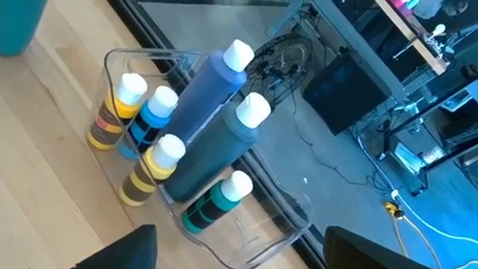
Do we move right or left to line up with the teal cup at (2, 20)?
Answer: left
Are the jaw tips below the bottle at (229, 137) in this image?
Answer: yes
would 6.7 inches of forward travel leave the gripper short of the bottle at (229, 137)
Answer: yes
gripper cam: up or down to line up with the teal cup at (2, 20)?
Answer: up
